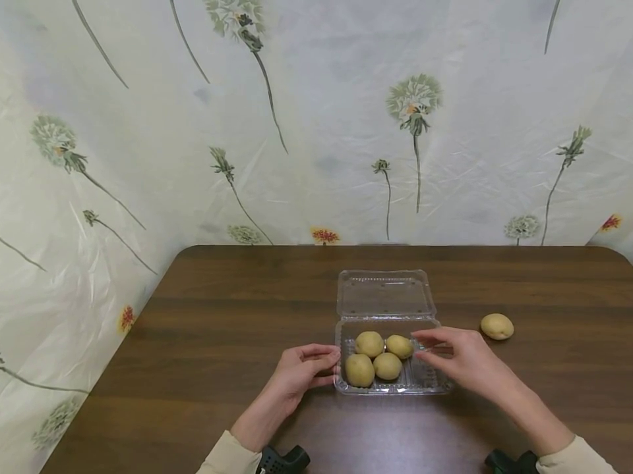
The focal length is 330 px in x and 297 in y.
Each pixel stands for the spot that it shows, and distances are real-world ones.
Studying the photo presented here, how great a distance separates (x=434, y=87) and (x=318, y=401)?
21.91 inches

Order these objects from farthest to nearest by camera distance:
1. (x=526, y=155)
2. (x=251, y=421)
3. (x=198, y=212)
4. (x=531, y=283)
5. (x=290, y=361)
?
1. (x=198, y=212)
2. (x=531, y=283)
3. (x=526, y=155)
4. (x=290, y=361)
5. (x=251, y=421)

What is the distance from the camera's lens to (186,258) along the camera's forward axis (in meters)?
0.790

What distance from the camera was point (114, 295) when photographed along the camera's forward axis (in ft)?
1.957

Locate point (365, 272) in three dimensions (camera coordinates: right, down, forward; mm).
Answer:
(99, 80, 649)

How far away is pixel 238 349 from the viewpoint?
578 millimetres

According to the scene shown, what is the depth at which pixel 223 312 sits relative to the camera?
0.643 metres

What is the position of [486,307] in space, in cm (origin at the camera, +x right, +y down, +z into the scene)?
(32.5, 15.0, 60.4)

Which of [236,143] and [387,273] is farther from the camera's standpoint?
[387,273]

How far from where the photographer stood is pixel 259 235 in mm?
762

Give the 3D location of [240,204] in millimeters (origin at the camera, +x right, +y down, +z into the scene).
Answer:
(-155, -75, 686)

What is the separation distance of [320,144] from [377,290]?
0.328 meters

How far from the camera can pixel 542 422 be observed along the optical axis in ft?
1.123

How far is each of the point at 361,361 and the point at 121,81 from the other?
594mm

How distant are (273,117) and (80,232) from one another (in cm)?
37.5

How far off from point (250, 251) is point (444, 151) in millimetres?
491

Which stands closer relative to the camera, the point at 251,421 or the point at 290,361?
the point at 251,421

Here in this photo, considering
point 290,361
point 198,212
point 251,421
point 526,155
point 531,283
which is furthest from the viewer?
point 198,212

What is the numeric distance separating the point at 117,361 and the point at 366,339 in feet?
1.438

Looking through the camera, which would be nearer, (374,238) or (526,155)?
(526,155)

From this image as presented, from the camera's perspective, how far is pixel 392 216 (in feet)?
2.294

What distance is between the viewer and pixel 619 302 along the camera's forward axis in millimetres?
570

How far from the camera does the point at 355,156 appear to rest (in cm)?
59.7
